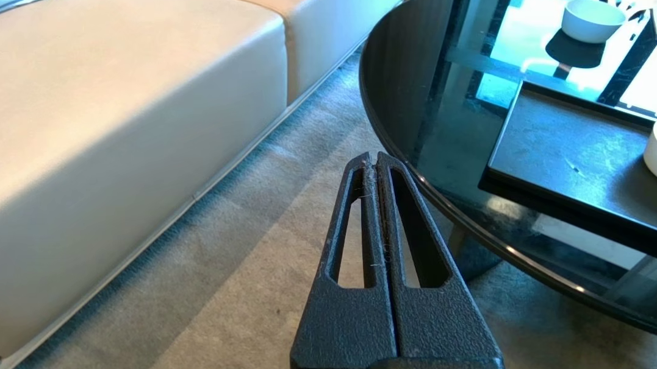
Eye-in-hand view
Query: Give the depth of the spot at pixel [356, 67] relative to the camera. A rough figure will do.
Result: 149 centimetres.
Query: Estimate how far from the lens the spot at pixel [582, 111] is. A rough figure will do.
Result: 62 centimetres.
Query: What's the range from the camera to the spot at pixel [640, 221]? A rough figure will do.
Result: 47 centimetres.
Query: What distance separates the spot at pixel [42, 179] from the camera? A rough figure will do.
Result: 54 centimetres.
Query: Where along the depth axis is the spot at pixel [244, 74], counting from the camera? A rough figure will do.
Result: 86 centimetres.
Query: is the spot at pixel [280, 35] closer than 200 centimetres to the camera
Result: Yes.
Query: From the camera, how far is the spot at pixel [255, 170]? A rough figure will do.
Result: 114 centimetres.
